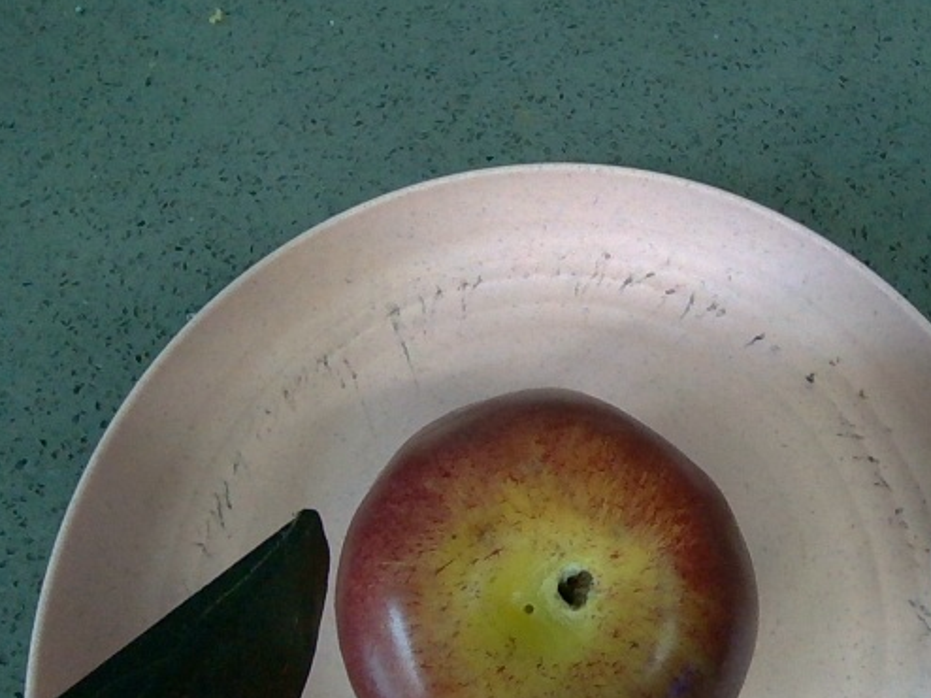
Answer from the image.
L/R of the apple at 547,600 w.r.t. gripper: left
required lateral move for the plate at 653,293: right
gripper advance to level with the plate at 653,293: 12.7 centimetres
